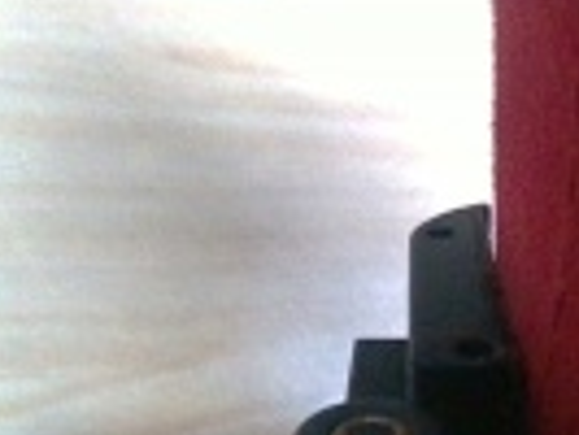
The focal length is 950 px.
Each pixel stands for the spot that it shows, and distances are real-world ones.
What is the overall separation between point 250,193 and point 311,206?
0.048 ft

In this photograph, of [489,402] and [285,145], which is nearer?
[489,402]

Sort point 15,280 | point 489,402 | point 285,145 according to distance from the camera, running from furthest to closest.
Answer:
1. point 285,145
2. point 15,280
3. point 489,402

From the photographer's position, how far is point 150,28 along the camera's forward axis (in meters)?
0.254

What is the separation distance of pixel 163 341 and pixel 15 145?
56 millimetres

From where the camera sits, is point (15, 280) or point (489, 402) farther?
point (15, 280)

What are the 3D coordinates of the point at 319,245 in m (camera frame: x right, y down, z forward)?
(0.008, 0.007, 0.220)

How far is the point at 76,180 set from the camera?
0.212m

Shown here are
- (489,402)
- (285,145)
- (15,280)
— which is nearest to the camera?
(489,402)

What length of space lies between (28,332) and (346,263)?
71 millimetres

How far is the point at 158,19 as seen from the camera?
25.8 cm

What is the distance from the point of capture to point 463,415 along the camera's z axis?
3.36 inches

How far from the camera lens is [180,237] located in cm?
21.0

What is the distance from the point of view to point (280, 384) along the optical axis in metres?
0.191

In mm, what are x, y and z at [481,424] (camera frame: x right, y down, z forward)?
(18, 19, 85)

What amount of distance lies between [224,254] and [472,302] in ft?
0.390

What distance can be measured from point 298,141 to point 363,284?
4.6 centimetres

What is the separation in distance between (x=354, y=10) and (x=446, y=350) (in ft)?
0.711

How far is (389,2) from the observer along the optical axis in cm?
30.1

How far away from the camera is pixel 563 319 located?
74 mm

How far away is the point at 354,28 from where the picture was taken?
11.20 inches

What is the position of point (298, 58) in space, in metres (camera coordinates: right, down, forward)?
(0.003, -0.044, 0.266)
